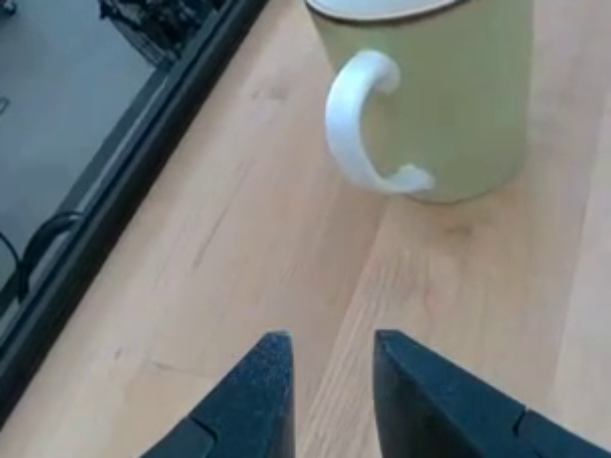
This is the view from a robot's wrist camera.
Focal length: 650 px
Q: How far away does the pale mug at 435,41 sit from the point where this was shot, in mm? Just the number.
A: 249
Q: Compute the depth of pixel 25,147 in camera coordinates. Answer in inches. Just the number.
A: 83.1
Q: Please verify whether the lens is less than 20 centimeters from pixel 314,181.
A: No.
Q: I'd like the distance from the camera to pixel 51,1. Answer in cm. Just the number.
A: 278.8
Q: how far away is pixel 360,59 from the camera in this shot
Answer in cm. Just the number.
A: 25.5
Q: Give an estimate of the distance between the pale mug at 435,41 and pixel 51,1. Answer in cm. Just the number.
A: 294.2
